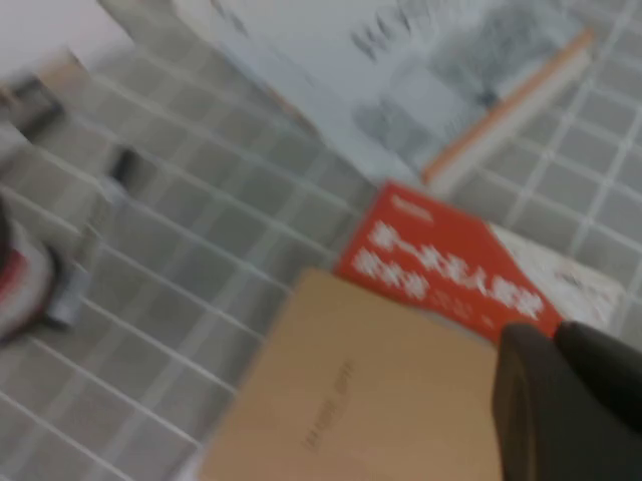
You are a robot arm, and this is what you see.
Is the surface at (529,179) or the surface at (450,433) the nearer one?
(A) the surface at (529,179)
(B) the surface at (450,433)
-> B
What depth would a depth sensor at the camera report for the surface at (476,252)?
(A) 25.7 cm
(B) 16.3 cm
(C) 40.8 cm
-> C
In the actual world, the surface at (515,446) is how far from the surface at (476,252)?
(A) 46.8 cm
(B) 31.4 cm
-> B
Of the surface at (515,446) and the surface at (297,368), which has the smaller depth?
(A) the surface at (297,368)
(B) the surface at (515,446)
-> B
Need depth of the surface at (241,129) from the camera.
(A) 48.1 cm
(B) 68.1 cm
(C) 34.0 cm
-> A
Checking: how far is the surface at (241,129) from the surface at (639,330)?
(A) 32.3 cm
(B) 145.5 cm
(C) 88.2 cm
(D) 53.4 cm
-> A
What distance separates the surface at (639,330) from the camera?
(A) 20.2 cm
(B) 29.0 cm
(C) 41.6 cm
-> C
